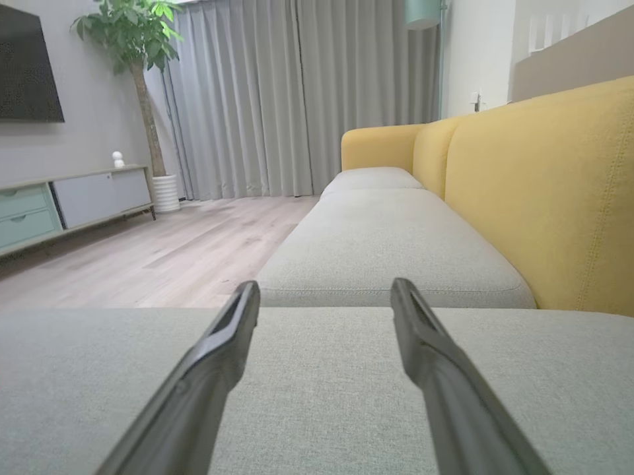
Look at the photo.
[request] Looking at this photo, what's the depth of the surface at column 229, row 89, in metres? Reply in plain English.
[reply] 3.63 m.
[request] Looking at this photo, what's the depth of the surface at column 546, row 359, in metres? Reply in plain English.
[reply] 0.31 m.
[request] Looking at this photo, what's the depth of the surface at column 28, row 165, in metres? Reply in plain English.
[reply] 2.24 m.
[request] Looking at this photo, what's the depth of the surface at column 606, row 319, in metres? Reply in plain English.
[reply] 0.40 m.
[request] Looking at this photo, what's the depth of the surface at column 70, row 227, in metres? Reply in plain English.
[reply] 2.14 m.
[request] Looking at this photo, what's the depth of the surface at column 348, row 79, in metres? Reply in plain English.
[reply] 3.41 m.
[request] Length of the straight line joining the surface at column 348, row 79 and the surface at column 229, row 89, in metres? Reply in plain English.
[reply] roughly 1.28 m
